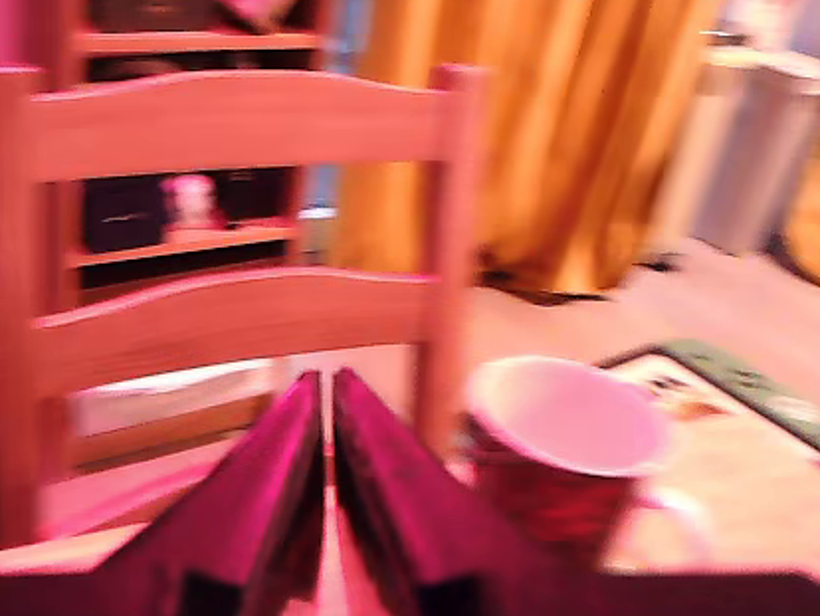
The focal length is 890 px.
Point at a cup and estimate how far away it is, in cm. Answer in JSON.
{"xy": [571, 440], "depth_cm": 41.5}
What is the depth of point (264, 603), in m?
0.08
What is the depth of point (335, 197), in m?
1.90
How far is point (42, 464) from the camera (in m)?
0.54
